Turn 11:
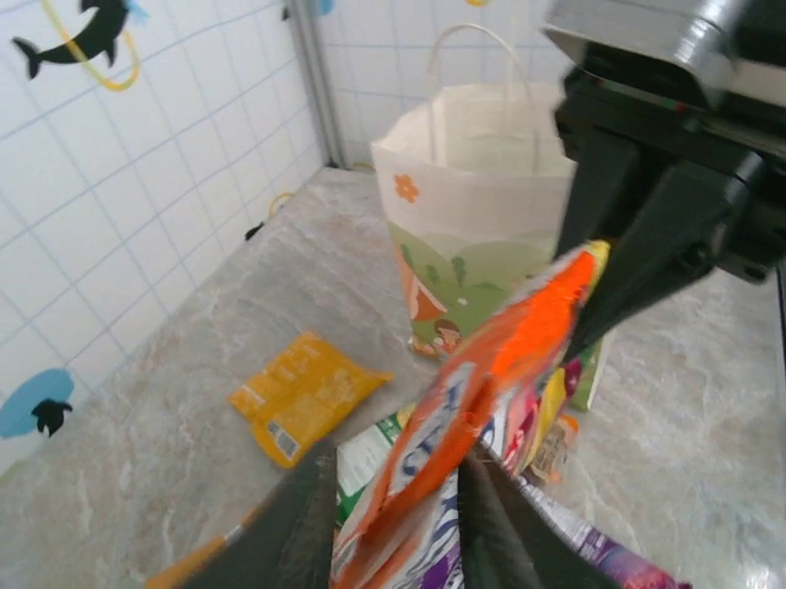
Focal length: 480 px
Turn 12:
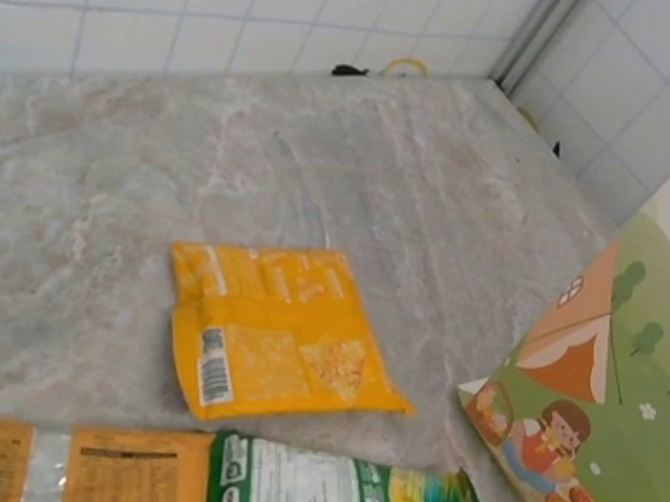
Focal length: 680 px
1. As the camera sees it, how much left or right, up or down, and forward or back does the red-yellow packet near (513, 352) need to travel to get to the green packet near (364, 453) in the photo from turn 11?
left: 5.2 centimetres, down: 13.7 centimetres, forward: 35.5 centimetres
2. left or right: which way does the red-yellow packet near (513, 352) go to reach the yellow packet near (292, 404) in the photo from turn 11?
left
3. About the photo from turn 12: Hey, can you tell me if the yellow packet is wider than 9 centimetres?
yes
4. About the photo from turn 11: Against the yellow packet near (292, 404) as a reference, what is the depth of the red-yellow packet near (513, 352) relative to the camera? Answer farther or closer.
closer
